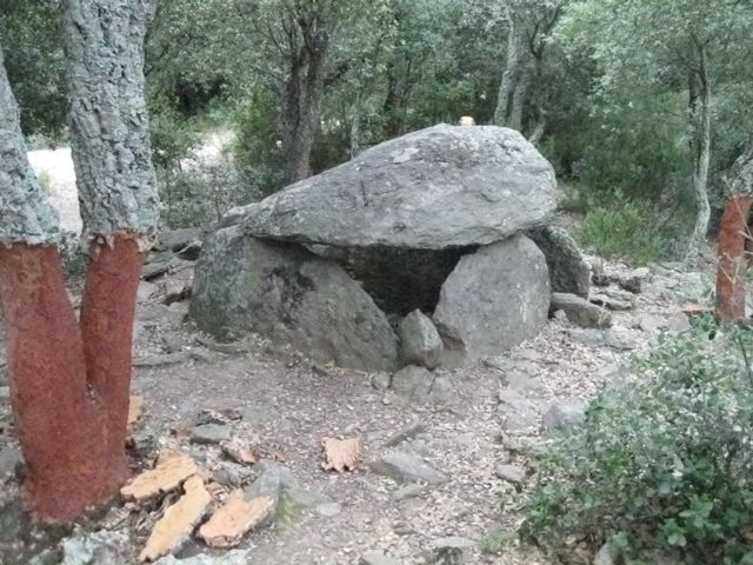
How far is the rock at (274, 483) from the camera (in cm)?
412.5
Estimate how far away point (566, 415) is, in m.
4.898
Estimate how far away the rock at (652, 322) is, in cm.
704.3
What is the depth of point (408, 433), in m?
4.934
